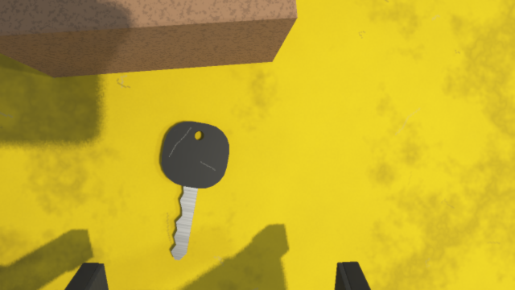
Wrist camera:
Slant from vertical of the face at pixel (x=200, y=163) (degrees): 90°
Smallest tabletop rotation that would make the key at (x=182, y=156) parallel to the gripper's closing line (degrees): 80°
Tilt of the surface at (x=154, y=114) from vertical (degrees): 90°
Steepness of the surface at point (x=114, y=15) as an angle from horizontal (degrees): 0°
